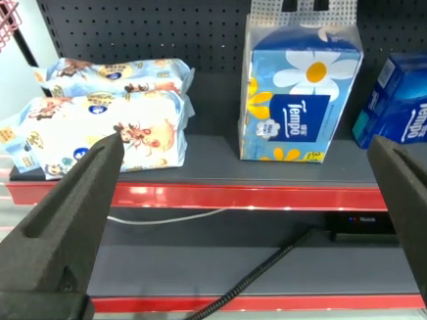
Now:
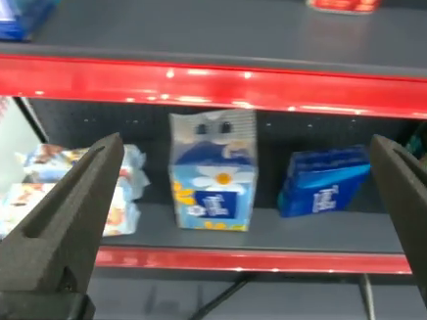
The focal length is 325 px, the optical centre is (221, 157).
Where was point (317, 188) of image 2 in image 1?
[418, 100]
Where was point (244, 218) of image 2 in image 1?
[325, 141]
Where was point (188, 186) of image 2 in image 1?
[267, 86]
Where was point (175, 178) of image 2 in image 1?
[253, 72]
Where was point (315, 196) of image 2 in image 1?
[412, 113]
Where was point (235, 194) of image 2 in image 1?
[325, 99]
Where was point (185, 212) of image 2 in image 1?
[253, 133]
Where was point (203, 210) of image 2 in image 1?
[276, 129]
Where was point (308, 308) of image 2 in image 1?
[366, 275]
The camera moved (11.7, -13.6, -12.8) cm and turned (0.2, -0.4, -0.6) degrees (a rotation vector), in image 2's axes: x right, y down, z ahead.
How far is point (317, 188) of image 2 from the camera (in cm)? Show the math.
Same point in image 1: (418, 100)
Lens distortion: small
Without the rotation = (418, 100) rotated by (-0.2, 0.4, 0.6) degrees = (422, 103)
Disparity in x = 422 - 317 = 105 px
Pixels from centre = 422 - 221 = 201 px
Depth = (focal length × move right - pixels from centre × move ahead) / disparity = (325 × 11.7 - 201 × (-12.8)) / 105 = (3802.5 - (-2572.8)) / 105 = 6375.3 / 105 = 60.7 cm
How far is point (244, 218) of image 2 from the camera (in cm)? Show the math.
Same point in image 1: (325, 141)
Lens distortion: small
Without the rotation = (325, 141) rotated by (-0.2, 0.4, 0.6) degrees = (328, 143)
Disparity in x = 328 - 244 = 84 px
Pixels from centre = 328 - 221 = 107 px
Depth = (focal length × move right - pixels from centre × move ahead) / disparity = (325 × 11.7 - 107 × (-12.8)) / 84 = (3802.5 - (-1369.6)) / 84 = 5172.1 / 84 = 61.6 cm
